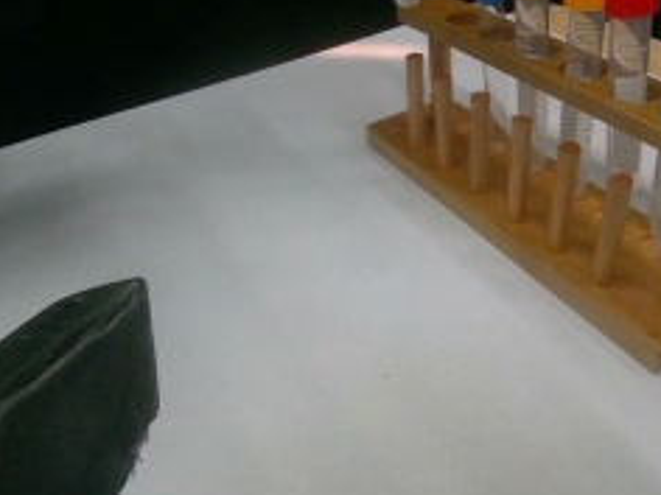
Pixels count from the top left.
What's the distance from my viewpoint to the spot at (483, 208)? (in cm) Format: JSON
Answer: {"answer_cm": 32.3}
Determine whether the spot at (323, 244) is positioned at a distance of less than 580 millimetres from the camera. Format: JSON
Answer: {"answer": true}
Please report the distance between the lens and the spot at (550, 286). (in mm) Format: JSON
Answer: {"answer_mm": 287}
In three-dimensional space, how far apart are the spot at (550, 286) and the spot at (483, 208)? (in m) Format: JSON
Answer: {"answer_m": 0.059}
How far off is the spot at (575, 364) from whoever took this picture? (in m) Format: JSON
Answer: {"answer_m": 0.254}
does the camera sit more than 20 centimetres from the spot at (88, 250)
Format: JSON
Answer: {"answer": true}
